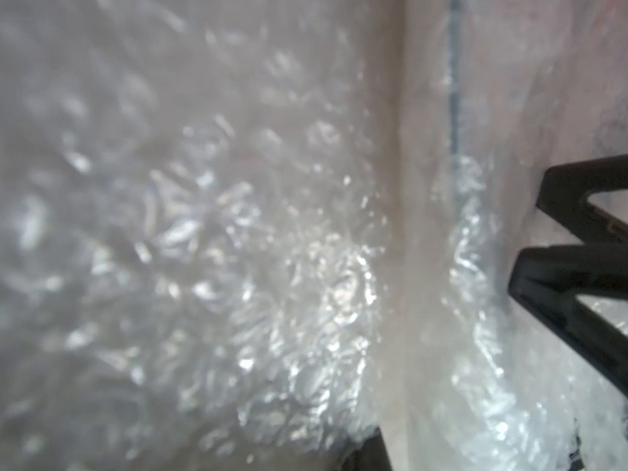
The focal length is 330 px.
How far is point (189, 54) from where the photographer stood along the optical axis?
2.13 inches

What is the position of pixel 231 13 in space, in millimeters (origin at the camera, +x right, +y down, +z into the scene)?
(-12, -32, 55)

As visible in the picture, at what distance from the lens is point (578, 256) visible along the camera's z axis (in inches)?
2.97

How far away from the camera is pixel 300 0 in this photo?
0.191 ft

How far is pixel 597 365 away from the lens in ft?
0.265

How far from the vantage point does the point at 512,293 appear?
0.306 ft

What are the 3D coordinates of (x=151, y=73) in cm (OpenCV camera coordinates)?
(-2.3, -2.2, 5.3)

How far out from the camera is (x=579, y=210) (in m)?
0.106

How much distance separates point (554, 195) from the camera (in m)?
0.108

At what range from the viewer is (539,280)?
0.280ft

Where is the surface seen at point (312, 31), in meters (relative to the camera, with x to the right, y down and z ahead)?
(0.000, -0.033, 0.060)

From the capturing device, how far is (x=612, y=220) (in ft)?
0.338
